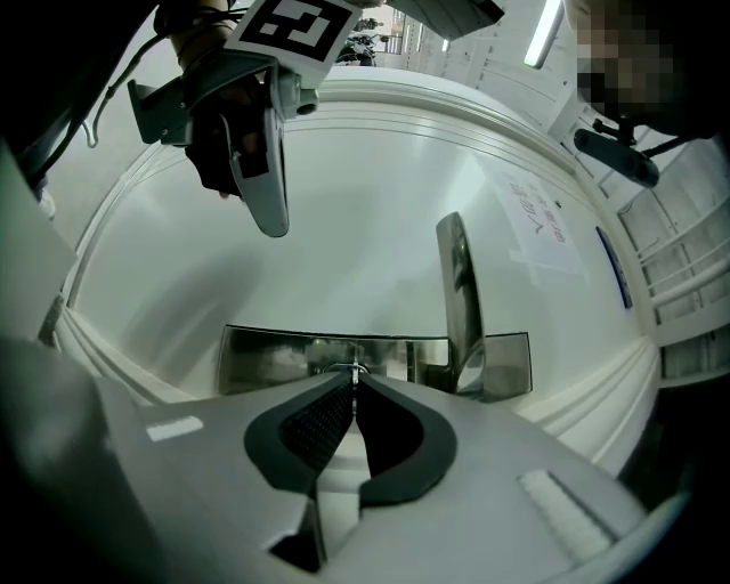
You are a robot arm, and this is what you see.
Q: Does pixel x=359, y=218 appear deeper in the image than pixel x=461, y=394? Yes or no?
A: yes
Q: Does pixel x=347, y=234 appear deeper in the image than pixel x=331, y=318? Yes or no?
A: yes
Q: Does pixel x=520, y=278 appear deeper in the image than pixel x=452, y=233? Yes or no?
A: yes
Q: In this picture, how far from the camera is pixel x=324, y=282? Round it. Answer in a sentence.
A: It's 17 centimetres away.
